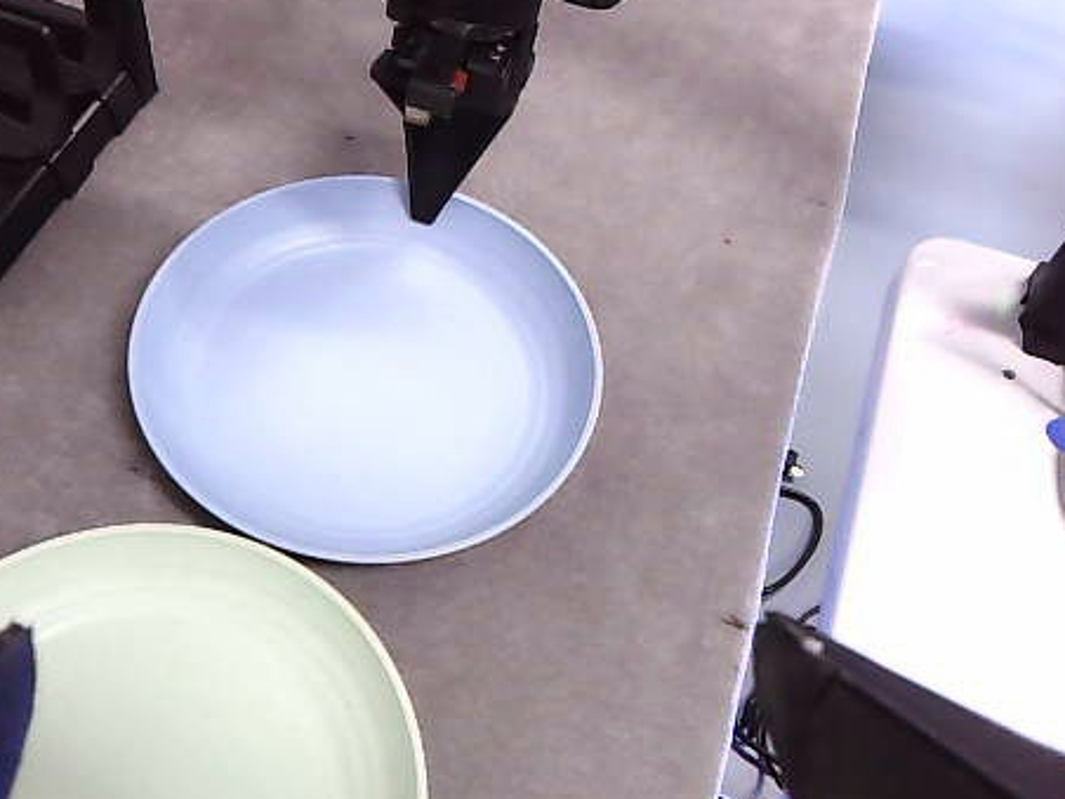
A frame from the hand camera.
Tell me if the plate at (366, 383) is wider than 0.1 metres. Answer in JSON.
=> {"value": true}
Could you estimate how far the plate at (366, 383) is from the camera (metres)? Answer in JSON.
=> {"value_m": 0.47}
